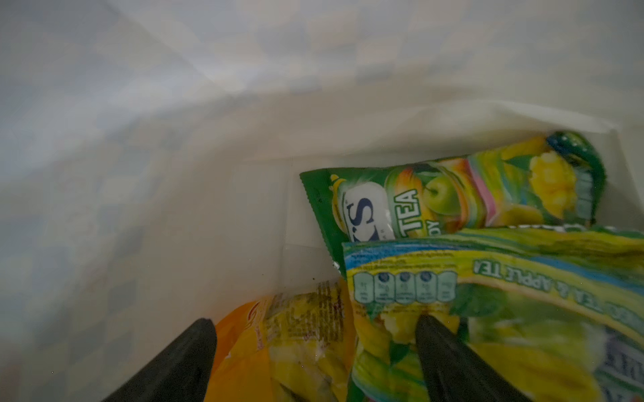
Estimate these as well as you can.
point column 447, row 366 depth (from camera) (m): 0.074
point column 488, row 169 depth (from camera) (m): 0.109
point column 520, row 275 depth (from camera) (m): 0.092
point column 166, row 385 depth (from camera) (m): 0.065
point column 458, row 244 depth (from camera) (m): 0.099
point column 410, row 196 depth (from camera) (m): 0.116
direct distance point column 166, row 385–point column 447, row 366 (m): 0.087
